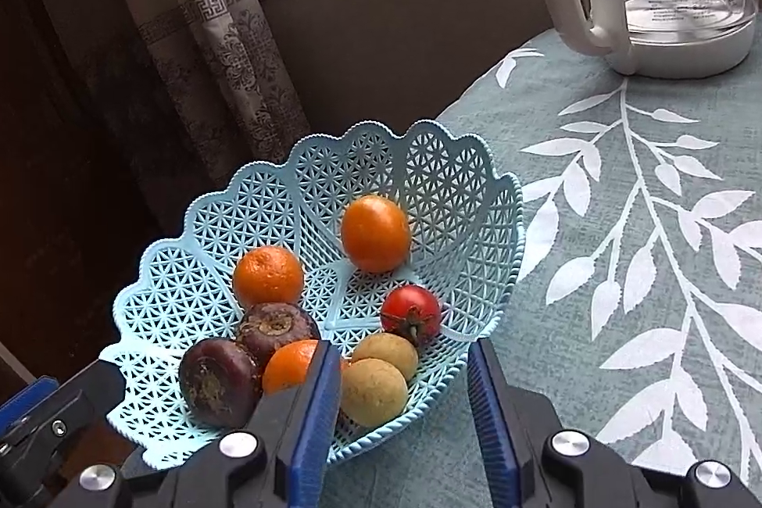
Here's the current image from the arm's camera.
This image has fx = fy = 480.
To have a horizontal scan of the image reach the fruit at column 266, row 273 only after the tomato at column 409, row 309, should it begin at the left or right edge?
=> right
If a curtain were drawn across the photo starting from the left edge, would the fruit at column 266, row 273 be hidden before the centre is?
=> yes
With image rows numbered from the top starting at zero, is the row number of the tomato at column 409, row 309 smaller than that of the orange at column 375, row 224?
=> no
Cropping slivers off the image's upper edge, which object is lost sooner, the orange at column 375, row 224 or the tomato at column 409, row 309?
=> the orange
